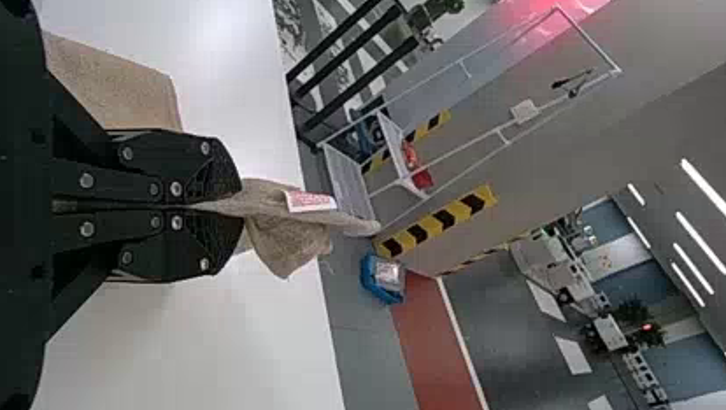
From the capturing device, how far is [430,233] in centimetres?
226.7

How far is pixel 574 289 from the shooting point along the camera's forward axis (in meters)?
8.064

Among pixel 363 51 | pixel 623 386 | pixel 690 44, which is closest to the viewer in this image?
pixel 690 44

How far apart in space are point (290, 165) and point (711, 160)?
5779 mm

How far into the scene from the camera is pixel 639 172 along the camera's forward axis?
2.248 meters

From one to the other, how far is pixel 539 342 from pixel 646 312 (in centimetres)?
1012.1

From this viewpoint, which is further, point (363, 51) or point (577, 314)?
point (577, 314)

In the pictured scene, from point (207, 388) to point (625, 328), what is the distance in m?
15.254

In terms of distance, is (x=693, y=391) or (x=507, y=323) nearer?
(x=507, y=323)

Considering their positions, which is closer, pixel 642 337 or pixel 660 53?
pixel 660 53

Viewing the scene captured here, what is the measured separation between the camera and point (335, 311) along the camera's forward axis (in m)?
1.855

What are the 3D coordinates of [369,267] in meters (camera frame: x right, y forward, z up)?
(0.035, 2.137, -0.349)

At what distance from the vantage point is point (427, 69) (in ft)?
8.847

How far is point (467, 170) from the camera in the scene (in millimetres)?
2078

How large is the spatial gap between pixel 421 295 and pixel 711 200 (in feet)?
16.314

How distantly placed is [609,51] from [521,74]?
0.441 m

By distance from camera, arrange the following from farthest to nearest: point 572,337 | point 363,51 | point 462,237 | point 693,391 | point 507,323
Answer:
point 693,391, point 572,337, point 363,51, point 507,323, point 462,237

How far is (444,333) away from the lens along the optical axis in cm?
273.2

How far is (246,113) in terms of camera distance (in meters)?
0.539

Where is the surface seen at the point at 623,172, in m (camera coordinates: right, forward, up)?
(1.538, 2.201, 0.192)

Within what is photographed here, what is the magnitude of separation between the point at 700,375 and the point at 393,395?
14223 mm

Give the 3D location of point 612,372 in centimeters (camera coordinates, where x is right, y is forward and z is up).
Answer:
(592.7, 884.7, -397.6)

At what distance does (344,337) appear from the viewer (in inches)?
71.47
